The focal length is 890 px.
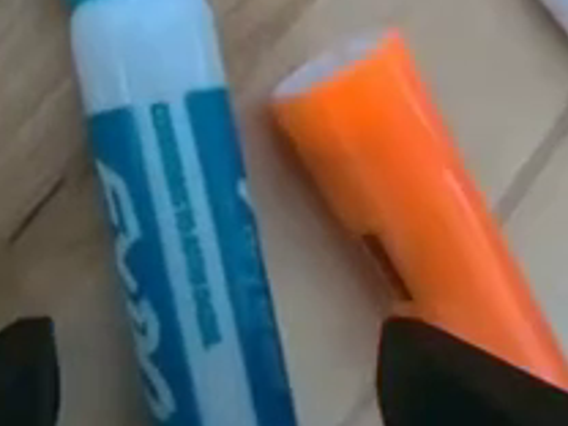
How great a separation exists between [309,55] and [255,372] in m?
0.044

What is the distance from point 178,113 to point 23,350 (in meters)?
0.030

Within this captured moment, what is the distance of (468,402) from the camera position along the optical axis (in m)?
0.088

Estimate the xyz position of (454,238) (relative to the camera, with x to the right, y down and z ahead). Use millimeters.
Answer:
(21, 3, 116)

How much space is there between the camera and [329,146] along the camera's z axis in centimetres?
11.1

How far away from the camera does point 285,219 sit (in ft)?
0.388

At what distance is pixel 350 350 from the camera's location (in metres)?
0.124

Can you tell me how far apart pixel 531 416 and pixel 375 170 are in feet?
0.128

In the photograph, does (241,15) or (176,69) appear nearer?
(176,69)

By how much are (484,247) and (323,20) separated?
0.118 ft

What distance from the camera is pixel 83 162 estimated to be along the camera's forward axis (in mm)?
103

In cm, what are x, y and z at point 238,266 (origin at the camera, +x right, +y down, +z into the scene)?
(-0.5, 0.6, 9.7)

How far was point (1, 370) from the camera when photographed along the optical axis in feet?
0.281

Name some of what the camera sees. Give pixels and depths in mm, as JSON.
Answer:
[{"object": "light-blue-capped marker", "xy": [178, 282], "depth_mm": 95}, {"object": "orange marker", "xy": [410, 217], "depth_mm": 114}]

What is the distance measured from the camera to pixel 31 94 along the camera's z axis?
0.100 meters

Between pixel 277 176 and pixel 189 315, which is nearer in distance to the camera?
pixel 189 315

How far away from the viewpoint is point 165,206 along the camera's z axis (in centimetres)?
9.3
